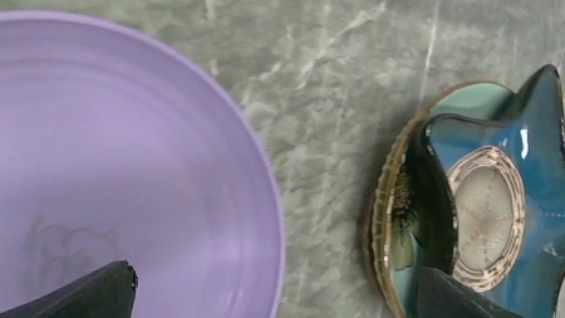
If the gripper were to line up with the purple plate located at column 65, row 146, would it shift left or right?
Answer:
left
How far does the TCP still need to travel forward to reach the level of the purple plate, in m?
Answer:
0.081 meters
